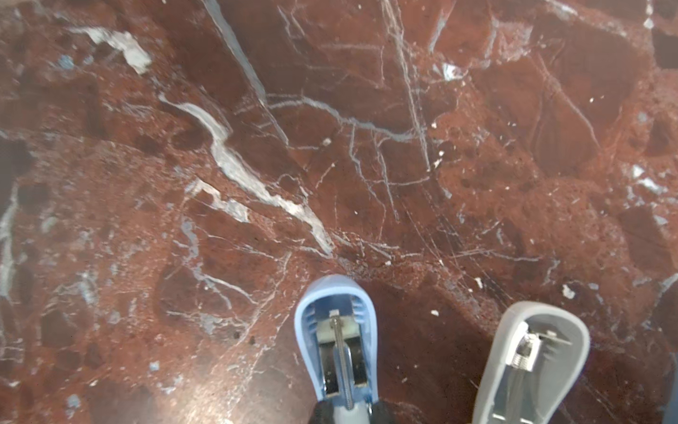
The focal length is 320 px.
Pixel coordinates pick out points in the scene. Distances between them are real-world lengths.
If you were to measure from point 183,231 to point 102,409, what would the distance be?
0.082 metres

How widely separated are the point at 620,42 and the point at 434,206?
146 mm

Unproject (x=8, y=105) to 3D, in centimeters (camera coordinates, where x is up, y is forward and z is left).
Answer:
(5.5, 18.8, 18.4)

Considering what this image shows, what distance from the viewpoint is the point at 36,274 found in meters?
0.160

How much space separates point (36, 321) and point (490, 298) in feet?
0.714

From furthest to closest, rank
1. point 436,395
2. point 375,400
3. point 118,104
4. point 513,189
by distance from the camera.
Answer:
1. point 118,104
2. point 513,189
3. point 436,395
4. point 375,400

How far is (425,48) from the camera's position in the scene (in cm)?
18.8

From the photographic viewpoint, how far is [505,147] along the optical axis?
17.0cm

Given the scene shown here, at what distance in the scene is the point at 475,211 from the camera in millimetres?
160

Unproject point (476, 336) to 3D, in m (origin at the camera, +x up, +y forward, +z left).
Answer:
(-0.055, 0.144, -0.064)

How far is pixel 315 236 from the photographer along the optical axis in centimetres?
16.0

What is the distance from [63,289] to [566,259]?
0.246 m

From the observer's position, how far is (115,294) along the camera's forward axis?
15.6 centimetres

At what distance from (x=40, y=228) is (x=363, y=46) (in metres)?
0.194

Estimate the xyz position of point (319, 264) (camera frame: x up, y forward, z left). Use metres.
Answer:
(-0.025, 0.156, 0.009)

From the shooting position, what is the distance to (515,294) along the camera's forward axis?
0.149 metres

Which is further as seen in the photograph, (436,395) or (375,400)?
(436,395)

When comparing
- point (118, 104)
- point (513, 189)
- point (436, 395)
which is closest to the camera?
point (436, 395)

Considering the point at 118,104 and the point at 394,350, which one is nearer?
the point at 394,350

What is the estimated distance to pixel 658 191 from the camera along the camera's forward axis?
16.0 centimetres

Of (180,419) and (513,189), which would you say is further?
(513,189)

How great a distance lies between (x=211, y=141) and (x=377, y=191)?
0.303 feet

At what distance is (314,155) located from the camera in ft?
0.565
